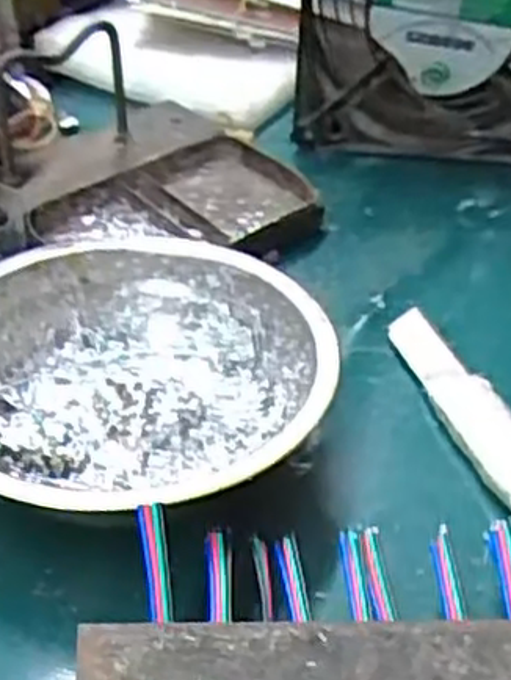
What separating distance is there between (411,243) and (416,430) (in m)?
0.116

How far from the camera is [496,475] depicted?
30.6cm

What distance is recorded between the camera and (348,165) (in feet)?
1.575

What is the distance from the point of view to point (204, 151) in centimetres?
45.3

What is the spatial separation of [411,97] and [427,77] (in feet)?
0.036

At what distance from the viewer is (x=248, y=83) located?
1.775 feet

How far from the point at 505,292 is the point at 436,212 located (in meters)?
0.059

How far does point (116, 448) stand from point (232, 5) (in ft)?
1.060

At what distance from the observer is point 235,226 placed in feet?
1.387

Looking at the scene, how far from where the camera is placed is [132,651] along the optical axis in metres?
0.206

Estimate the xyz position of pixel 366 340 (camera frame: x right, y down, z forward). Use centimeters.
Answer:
(4.0, 0.2, 36.9)

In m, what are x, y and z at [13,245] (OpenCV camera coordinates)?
(-0.096, -0.036, 0.397)

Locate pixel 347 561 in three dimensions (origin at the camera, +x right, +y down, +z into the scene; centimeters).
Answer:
(2.5, 6.0, 26.4)

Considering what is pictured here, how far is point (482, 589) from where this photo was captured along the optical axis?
0.277 metres

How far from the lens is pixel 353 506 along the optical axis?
300mm

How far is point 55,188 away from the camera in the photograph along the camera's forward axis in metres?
0.417

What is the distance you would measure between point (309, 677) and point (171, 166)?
28.6 cm

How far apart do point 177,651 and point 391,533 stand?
0.104m
